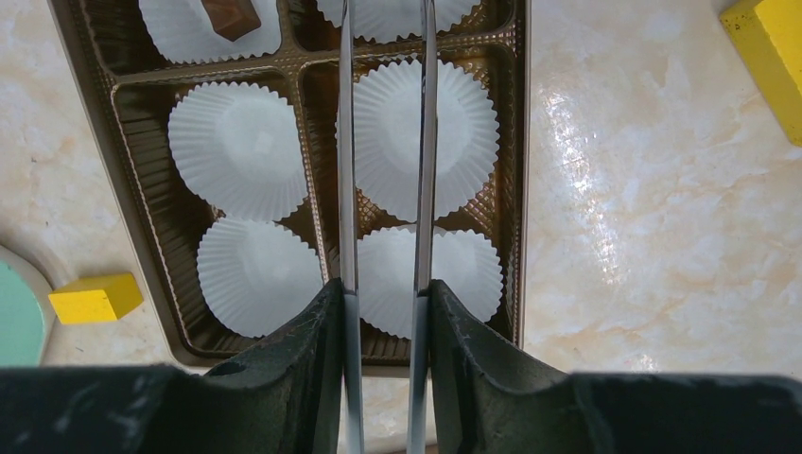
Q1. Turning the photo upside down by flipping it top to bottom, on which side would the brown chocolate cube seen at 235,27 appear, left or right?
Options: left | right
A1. left

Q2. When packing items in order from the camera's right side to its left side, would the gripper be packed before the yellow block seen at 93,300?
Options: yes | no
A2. yes

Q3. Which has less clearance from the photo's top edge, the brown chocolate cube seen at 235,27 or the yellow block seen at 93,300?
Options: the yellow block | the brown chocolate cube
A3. the brown chocolate cube

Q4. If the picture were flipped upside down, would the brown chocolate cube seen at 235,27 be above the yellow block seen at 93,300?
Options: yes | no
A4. no

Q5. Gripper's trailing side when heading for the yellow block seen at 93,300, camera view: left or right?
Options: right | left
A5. right

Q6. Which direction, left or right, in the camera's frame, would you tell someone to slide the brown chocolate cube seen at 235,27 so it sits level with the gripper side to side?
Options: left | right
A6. right

